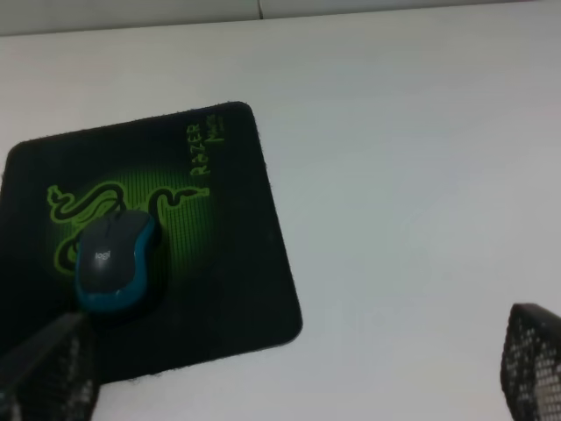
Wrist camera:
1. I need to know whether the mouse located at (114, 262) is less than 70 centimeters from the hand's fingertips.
Yes.
